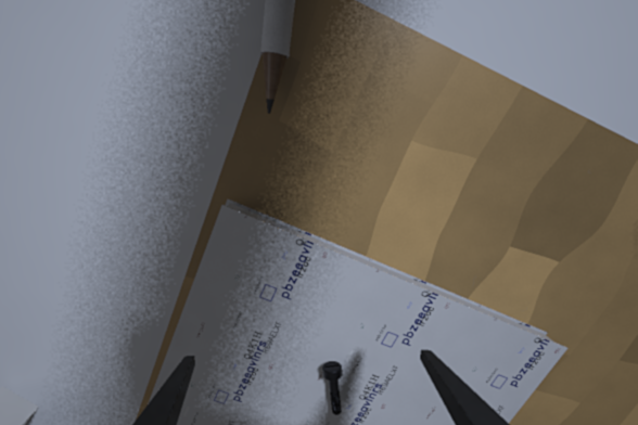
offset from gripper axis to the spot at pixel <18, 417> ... left: 18 cm / down: 9 cm
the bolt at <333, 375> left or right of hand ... right
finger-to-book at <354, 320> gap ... 6 cm
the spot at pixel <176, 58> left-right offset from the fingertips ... left: 6 cm
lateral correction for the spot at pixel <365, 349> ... right
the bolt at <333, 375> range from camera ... 20 cm
